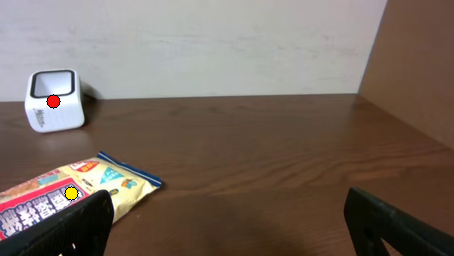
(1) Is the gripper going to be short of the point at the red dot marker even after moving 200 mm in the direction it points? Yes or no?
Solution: Yes
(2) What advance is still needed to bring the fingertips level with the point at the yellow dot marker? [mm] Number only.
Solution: 132
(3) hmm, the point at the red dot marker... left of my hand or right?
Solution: left
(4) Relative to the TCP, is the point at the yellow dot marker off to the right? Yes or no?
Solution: No
